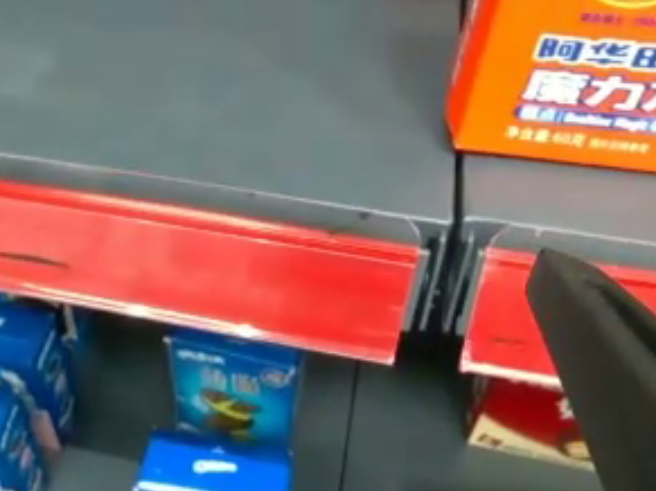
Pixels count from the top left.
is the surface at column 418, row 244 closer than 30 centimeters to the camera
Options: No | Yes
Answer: Yes
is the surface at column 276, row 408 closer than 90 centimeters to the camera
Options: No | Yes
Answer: Yes
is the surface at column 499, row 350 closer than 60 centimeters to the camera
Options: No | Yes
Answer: Yes
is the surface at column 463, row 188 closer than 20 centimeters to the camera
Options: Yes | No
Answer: No
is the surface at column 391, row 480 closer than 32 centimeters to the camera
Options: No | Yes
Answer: No
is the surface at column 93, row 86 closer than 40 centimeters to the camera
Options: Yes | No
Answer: Yes
